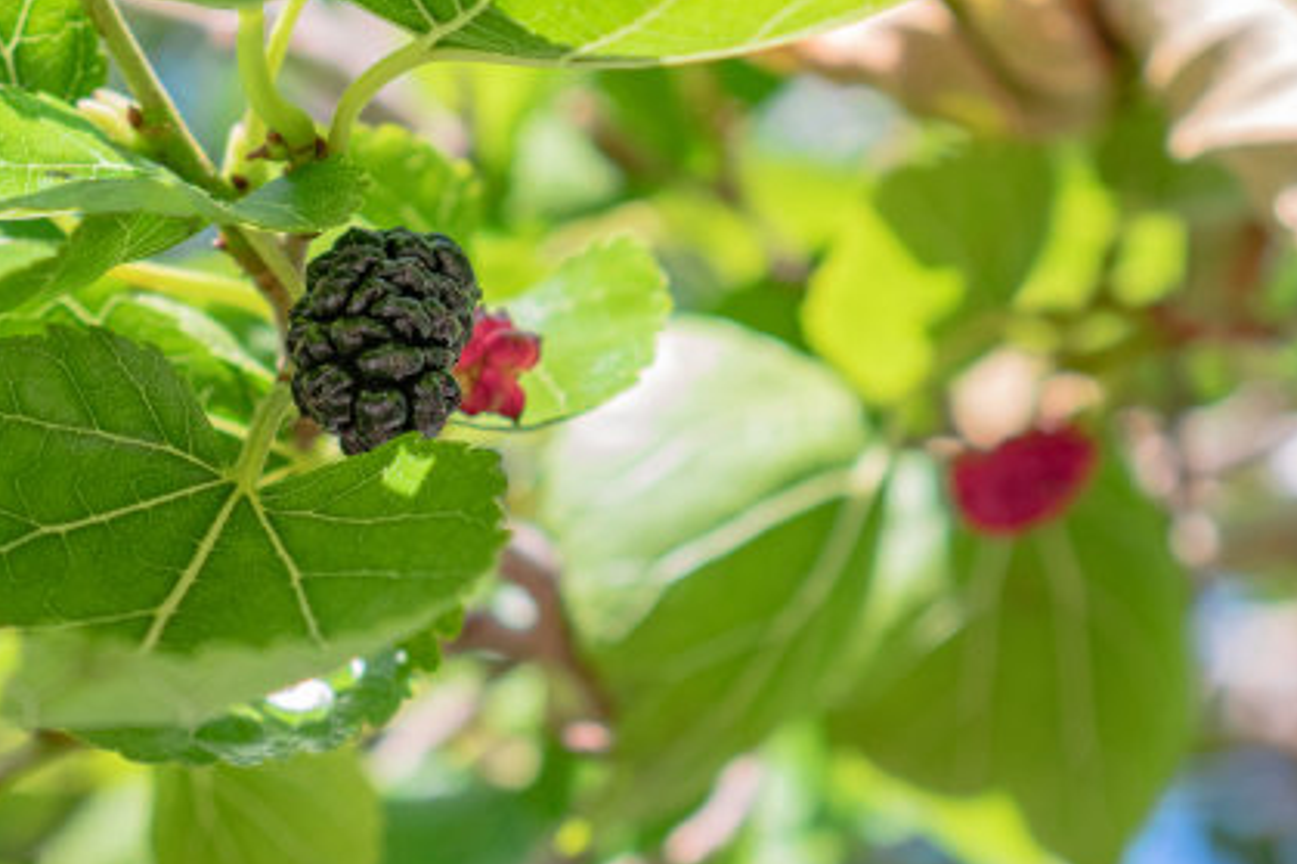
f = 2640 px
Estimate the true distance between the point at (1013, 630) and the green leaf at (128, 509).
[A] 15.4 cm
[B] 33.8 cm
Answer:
[A]
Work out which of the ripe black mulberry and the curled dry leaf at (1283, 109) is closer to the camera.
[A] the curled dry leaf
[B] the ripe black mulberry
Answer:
[B]
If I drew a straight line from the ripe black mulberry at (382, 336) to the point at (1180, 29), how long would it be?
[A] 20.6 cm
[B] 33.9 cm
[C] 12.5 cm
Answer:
[C]
